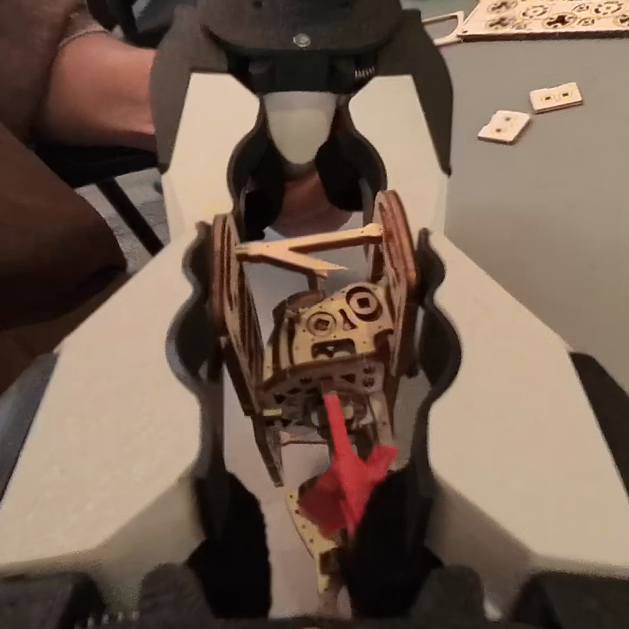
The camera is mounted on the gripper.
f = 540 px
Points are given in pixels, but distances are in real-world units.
Point x=533, y=523 lies at a distance from point x=21, y=107 of about 14.8 inches.
Depth comparison of point x=208, y=336 and point x=417, y=522: the farther is point x=208, y=336.
Point x=460, y=260 is at a depth of 4.6 inches.
From the viewpoint of this photo, point x=603, y=542 is 2.5 inches away.
